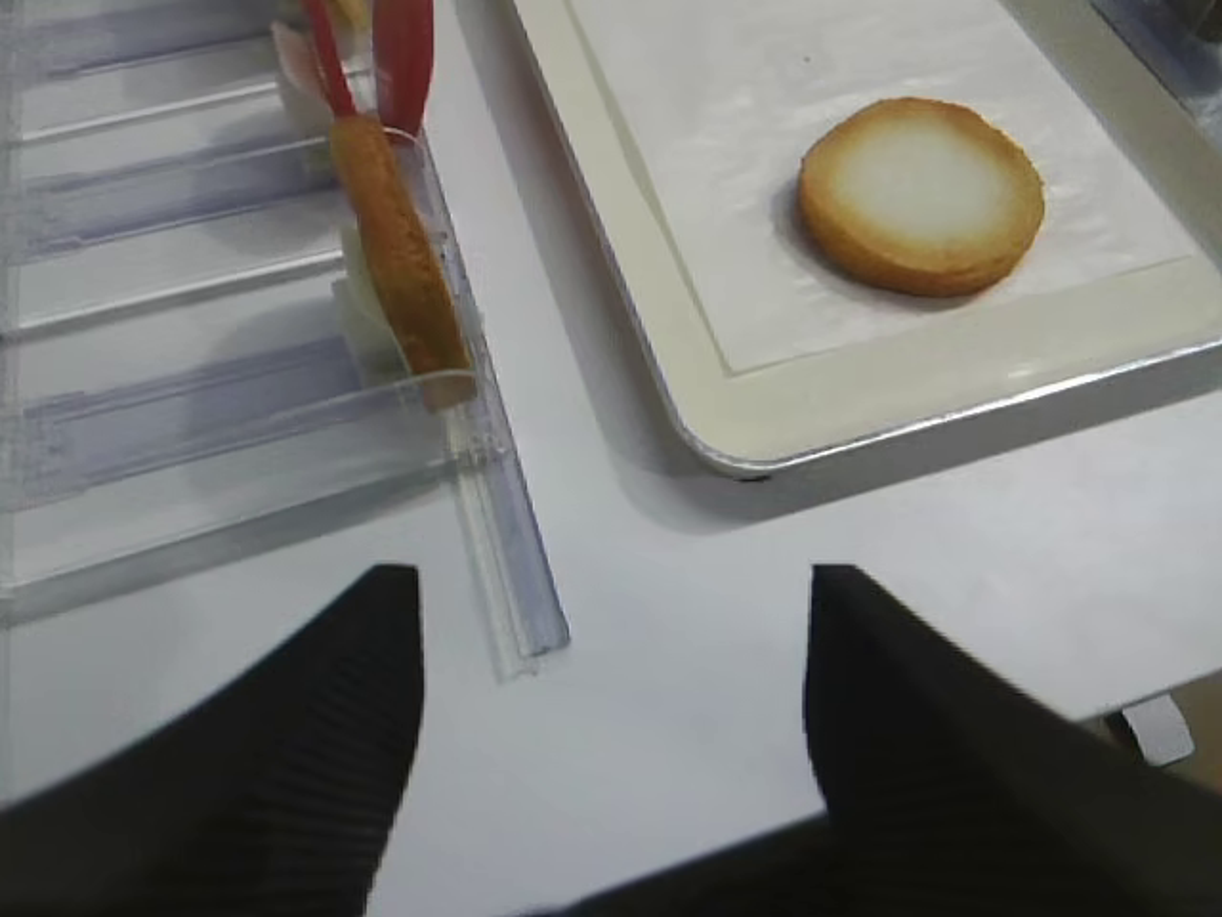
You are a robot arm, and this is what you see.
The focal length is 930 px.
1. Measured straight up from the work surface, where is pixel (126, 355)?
about 0.0 in
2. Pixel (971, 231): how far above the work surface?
about 0.7 in
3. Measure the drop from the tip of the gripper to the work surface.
about 7.1 in
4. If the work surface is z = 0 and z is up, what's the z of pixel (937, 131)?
about 0.7 in
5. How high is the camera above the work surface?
about 11.8 in
